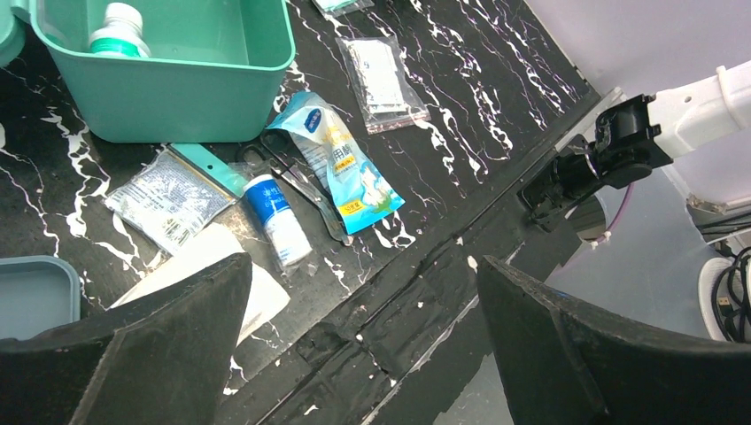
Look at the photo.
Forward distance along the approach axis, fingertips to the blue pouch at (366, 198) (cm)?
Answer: 18.3 centimeters
